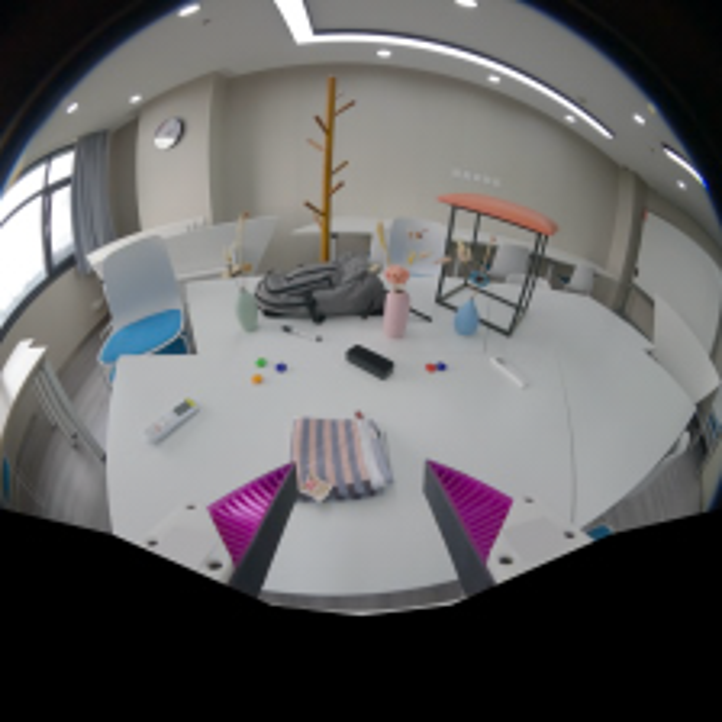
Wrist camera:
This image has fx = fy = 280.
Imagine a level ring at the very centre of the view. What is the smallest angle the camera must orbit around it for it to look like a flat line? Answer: Roughly 37 degrees.
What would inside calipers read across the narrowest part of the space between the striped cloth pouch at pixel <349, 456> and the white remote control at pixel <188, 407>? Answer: Roughly 25.4 centimeters.
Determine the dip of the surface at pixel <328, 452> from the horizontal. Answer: Roughly 1 degree.
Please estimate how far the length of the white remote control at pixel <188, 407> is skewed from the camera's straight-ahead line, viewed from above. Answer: Roughly 28 degrees.
